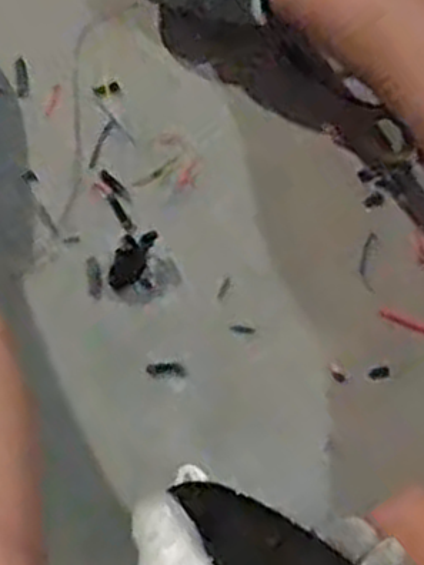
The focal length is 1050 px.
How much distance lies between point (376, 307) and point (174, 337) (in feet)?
0.483

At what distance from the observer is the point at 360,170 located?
2.564 ft

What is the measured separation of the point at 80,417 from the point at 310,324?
0.176 m

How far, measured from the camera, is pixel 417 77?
2.051ft

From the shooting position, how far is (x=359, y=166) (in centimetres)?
78.2

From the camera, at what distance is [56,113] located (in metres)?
0.773

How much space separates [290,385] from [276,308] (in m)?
0.056

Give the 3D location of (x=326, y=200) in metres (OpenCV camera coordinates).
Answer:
(0.085, -0.061, 0.777)

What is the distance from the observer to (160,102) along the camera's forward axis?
0.781 metres

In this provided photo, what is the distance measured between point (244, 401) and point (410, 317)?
0.440 ft

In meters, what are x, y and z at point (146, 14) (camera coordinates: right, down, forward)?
(-0.050, -0.205, 0.789)

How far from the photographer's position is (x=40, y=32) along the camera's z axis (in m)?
0.783

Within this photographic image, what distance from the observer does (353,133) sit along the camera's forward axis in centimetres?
78.3

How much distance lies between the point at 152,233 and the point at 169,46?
150 millimetres

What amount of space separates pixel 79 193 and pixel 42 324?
10.0cm

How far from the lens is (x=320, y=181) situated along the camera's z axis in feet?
2.556

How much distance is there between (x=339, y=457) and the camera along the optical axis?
738 millimetres

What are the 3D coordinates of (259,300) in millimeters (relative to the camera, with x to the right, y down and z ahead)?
(34, 13, 759)
